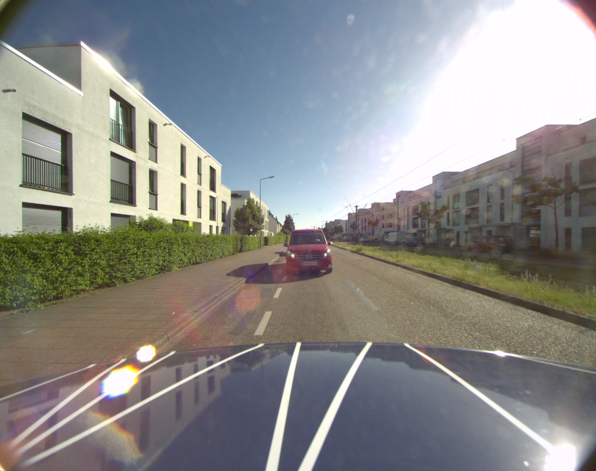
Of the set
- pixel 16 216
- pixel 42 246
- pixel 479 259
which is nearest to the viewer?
pixel 42 246

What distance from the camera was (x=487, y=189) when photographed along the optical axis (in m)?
28.9

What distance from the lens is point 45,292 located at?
4.37m

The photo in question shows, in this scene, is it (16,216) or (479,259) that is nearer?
(16,216)

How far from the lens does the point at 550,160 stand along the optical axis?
70.7ft

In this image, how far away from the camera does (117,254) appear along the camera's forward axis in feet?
19.2

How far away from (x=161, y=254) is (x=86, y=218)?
3.97 metres

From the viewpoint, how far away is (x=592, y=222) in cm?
1842

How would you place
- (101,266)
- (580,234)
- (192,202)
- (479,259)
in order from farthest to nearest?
(580,234), (192,202), (479,259), (101,266)

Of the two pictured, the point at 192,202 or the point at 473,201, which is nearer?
the point at 192,202

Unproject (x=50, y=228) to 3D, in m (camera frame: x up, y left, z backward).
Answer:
(0.34, 8.94, -7.53)

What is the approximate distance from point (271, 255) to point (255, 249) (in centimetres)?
658

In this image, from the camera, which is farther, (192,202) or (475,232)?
(475,232)

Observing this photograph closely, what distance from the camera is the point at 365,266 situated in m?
10.3

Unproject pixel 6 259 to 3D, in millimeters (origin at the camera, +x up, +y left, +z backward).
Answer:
(-387, 5262, -3762)

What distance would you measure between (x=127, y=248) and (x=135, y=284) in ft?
4.11

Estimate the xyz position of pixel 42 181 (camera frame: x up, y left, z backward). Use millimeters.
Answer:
(1966, 8935, -7278)

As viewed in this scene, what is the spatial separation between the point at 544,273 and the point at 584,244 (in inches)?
736

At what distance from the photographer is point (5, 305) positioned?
3.78 meters

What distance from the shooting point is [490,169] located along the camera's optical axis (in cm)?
3094

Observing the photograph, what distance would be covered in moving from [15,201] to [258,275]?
8.00 meters

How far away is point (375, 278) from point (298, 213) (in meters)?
59.8

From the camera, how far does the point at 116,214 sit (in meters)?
9.88
